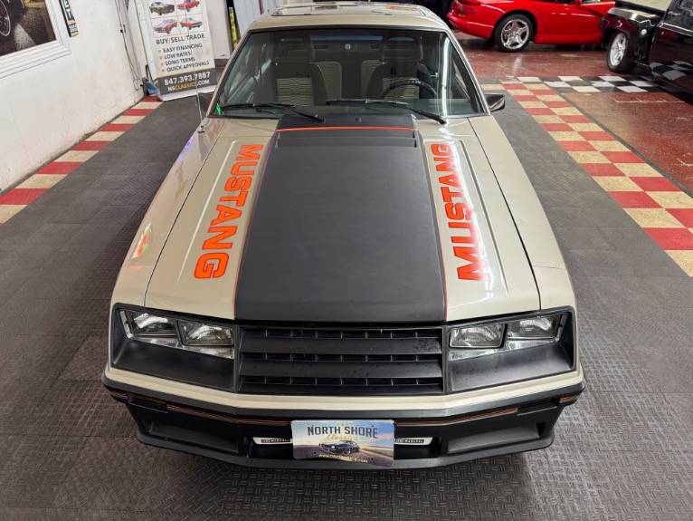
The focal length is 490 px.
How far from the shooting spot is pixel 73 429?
7.11 feet

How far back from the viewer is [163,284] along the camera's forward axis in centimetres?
162

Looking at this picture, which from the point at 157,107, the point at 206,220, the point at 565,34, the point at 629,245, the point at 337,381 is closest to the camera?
the point at 337,381

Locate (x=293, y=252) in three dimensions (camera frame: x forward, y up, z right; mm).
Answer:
(1671, 28, -179)

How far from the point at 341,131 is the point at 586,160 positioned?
3455mm

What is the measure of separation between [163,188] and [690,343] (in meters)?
2.76

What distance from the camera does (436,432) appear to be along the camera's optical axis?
1.53 metres

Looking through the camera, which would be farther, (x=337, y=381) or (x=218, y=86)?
(x=218, y=86)

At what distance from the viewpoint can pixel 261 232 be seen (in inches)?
69.3

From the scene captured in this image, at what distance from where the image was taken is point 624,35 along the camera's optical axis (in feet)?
24.0

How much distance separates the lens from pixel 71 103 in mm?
5344

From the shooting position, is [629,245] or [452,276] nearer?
[452,276]

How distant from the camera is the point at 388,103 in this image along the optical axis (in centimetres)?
251

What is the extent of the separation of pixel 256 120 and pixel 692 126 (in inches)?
216

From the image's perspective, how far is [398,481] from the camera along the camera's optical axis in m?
1.94

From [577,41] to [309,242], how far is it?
29.9ft

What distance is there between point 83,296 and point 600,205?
3.83 m

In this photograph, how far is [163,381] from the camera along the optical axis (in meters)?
1.56

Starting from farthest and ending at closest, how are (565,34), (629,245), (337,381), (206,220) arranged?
(565,34)
(629,245)
(206,220)
(337,381)

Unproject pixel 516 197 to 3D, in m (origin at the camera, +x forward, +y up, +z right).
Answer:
(1.99, 0.25, 0.68)

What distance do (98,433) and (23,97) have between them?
3903mm

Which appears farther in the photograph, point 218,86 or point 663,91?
point 663,91

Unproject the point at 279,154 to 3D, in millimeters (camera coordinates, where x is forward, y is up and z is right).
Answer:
(2168, 465, -296)
